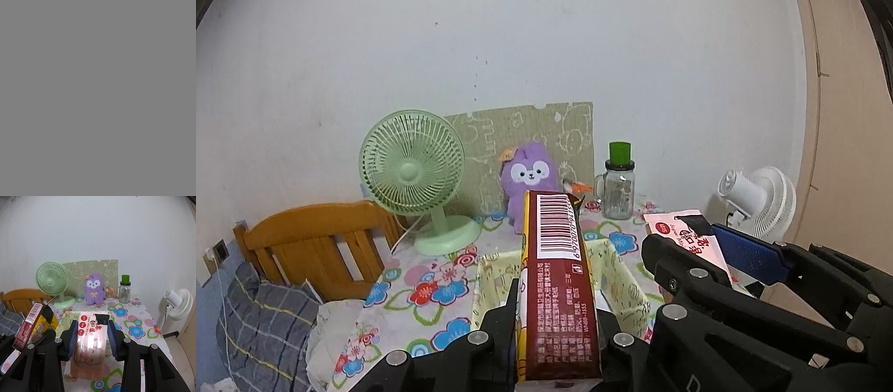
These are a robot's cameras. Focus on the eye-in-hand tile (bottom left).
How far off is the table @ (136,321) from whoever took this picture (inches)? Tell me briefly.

The z-distance from the camera to the table @ (136,321) is 17.3 inches.

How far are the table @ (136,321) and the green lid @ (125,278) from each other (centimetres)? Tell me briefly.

The table @ (136,321) and the green lid @ (125,278) are 26.4 centimetres apart.

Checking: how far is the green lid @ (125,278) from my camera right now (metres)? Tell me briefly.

Looking through the camera, the green lid @ (125,278) is about 0.560 metres away.

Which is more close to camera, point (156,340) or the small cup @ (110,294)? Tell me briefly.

Looking at point (156,340) and the small cup @ (110,294), what sits nearer the lens is point (156,340).

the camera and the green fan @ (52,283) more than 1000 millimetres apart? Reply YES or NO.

NO

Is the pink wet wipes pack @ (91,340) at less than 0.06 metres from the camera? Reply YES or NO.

NO

